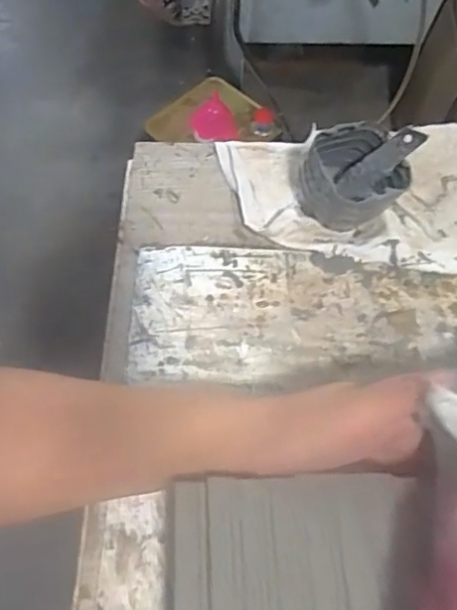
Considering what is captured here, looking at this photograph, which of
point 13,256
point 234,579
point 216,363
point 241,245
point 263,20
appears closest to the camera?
point 234,579

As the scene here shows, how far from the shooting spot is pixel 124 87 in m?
1.894

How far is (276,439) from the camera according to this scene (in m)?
0.328

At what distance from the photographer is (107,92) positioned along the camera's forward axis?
1.904 meters

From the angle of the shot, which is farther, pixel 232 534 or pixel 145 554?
pixel 145 554

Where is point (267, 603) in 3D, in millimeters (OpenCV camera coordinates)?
(16, 133, 306)

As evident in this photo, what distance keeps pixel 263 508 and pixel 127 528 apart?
0.099 meters

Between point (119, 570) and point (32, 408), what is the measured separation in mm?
113

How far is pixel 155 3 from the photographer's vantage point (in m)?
1.983

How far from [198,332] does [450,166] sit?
254 millimetres

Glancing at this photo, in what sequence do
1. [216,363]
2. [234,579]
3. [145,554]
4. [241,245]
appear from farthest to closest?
[241,245]
[216,363]
[145,554]
[234,579]

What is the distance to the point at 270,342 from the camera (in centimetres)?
42.2

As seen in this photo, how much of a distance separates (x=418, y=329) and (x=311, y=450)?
15.0cm

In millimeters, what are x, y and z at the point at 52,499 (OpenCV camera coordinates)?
(-92, 98, 318)

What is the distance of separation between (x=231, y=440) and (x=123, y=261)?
0.178 m

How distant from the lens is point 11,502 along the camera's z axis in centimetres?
30.8

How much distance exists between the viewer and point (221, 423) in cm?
33.2

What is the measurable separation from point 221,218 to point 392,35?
1144 millimetres

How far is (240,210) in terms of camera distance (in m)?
0.466

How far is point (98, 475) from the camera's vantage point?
0.321 metres

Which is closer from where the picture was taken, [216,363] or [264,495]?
[264,495]

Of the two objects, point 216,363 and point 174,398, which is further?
point 216,363

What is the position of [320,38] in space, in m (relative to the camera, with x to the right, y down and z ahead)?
(0.236, -0.670, 1.397)
